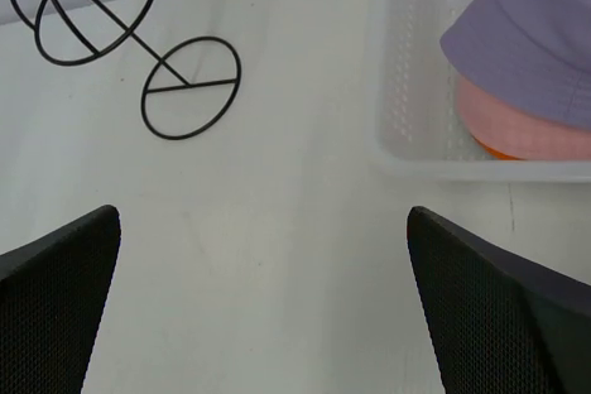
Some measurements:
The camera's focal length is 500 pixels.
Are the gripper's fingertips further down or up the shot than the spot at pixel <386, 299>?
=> up
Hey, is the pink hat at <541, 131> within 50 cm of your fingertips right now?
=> yes
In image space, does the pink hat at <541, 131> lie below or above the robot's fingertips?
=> above
